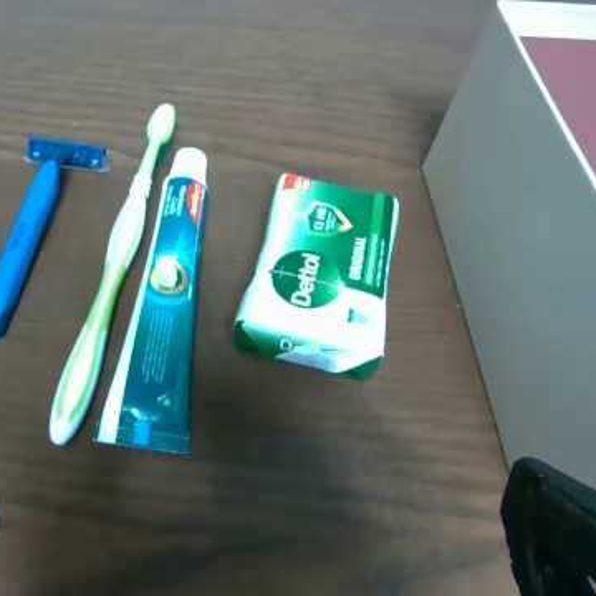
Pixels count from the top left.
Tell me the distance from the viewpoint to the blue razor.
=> 27.4 cm
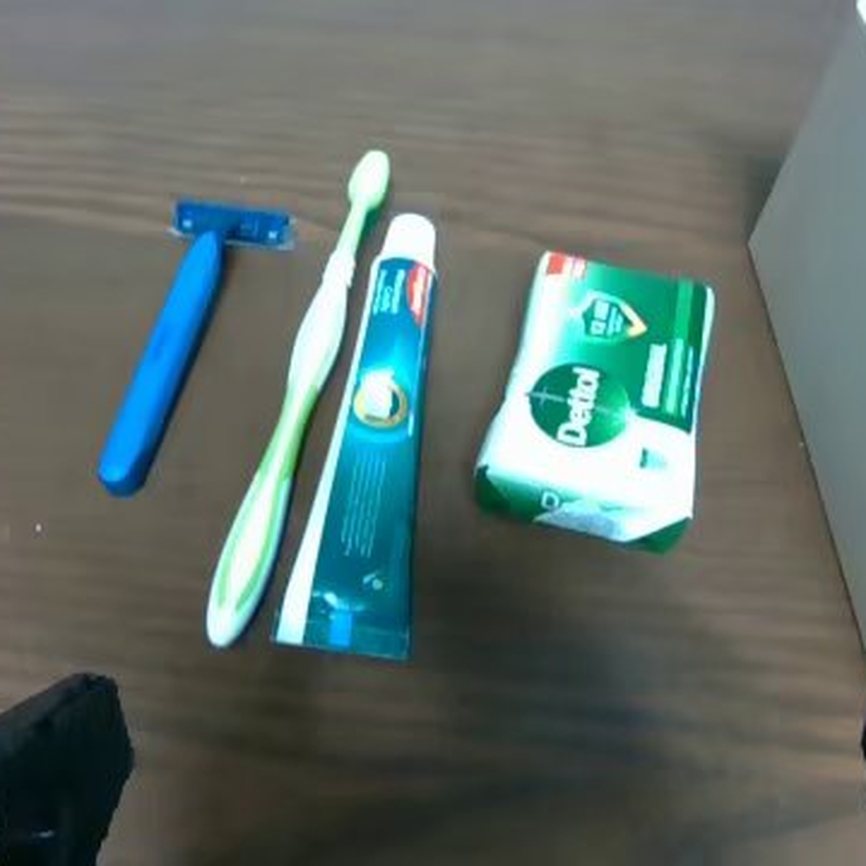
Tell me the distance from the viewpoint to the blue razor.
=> 27.4 cm
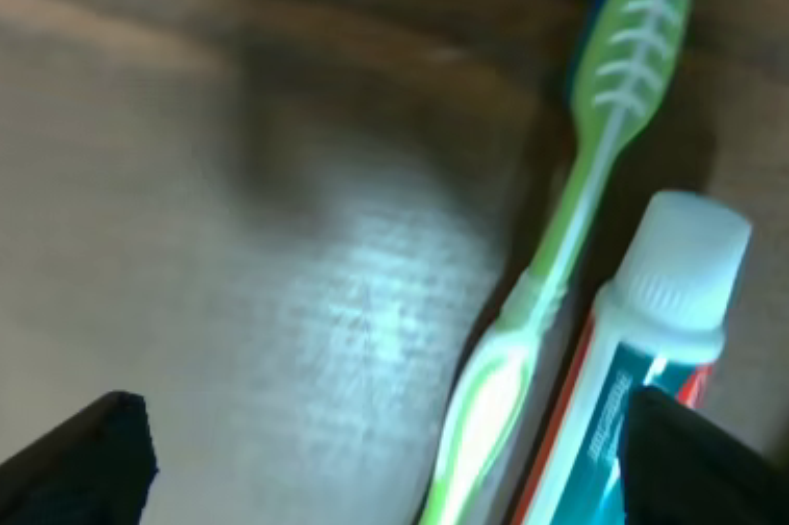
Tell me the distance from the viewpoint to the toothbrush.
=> 10.3 cm
